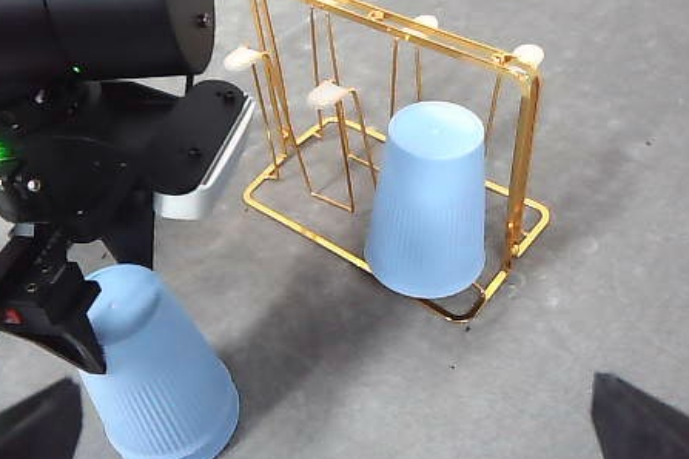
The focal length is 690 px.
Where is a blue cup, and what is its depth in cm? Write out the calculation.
Location: (164, 399)
Edges: (92, 398), (206, 340)
Apparent span = sqrt((206 - 92)**2 + (398 - 340)**2) = 128 px
Actual span ~ 6.9 cm
Distance = focal length * actual span / apparent span = 690 * 6.9 / 128 = 37.2 cm
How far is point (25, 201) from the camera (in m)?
0.279
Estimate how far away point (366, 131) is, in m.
0.634
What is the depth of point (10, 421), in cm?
10.4
